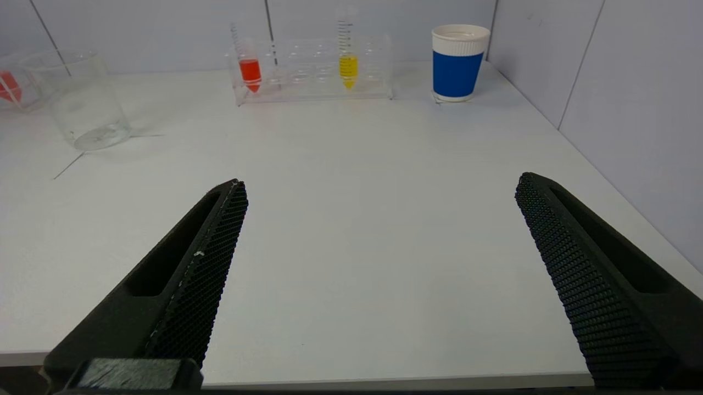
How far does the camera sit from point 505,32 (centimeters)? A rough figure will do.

around 59 centimeters

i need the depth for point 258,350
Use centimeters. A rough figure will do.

around 23 centimeters

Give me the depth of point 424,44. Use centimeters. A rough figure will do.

around 66 centimeters

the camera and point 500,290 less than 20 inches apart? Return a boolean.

true

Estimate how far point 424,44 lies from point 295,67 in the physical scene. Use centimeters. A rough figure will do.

around 24 centimeters

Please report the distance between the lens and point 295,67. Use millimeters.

around 632 millimeters

